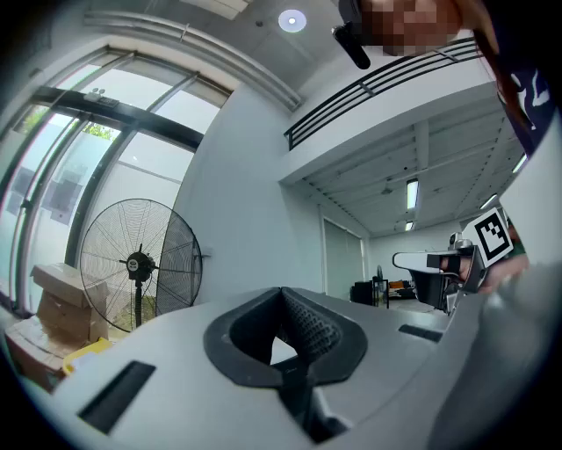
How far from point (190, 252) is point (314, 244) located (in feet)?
7.159

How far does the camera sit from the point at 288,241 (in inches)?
82.02

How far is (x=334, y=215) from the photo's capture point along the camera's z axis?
141.80 inches

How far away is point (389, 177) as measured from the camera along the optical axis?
2.273 meters

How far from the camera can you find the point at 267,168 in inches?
83.08

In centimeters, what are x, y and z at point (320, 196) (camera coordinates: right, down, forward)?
(99.4, -64.0, 309.1)

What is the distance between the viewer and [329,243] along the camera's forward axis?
133.75 inches

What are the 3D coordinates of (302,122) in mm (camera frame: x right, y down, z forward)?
(508, -2237, 2527)

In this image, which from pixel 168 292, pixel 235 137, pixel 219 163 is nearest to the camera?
pixel 168 292

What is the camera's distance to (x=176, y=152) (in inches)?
57.12

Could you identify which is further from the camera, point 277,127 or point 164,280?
point 277,127

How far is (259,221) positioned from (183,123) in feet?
6.709

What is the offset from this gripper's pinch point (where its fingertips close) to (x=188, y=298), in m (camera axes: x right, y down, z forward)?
(-0.815, 0.616, 0.836)

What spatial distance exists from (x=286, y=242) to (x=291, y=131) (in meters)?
2.506

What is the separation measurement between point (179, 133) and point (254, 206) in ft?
5.245

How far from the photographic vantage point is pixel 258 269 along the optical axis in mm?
1574

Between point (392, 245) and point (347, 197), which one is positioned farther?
point (392, 245)

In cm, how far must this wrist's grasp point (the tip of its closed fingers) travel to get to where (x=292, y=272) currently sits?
203.1

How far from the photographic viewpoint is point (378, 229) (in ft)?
17.393

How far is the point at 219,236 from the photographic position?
4.317 ft

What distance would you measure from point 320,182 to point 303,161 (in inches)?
41.00

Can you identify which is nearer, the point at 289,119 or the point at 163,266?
the point at 163,266

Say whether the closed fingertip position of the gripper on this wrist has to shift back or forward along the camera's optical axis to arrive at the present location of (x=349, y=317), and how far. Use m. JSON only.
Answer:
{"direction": "back", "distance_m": 0.053}

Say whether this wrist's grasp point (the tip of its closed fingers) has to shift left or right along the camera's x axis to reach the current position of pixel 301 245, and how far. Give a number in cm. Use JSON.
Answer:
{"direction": "right", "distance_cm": 37.9}

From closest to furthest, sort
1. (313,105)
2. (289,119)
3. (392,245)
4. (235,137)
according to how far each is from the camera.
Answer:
(235,137) < (313,105) < (289,119) < (392,245)

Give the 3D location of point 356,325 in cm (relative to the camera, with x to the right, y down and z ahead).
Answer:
(3.7, 5.0, 5.0)

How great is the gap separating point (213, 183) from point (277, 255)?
124.6cm
